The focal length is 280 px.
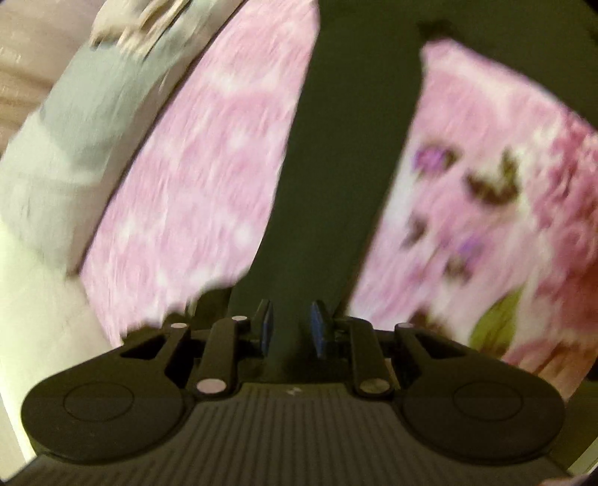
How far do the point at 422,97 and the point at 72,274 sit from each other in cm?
74.5

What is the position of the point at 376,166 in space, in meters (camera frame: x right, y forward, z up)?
(0.075, 0.250, 0.076)

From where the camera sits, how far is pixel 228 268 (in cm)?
32.9

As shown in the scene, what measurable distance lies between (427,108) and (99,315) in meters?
0.665

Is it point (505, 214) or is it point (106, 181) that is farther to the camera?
point (106, 181)

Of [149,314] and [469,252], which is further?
[149,314]

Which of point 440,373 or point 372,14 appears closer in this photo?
point 440,373

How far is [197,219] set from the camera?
0.359 metres

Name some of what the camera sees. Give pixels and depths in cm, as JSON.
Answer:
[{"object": "pink rose blanket", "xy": [194, 179], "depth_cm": 36.8}]

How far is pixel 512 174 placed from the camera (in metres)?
0.198

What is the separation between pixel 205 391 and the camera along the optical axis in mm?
60

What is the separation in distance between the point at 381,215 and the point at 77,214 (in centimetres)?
53.9

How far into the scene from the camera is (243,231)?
0.324 meters

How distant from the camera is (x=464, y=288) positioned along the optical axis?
0.216 metres

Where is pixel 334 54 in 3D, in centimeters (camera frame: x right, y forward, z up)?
(4.5, 27.7, 23.1)

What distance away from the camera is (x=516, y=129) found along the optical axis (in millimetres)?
194

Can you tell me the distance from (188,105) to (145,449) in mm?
466

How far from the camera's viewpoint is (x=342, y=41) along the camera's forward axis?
0.893 feet
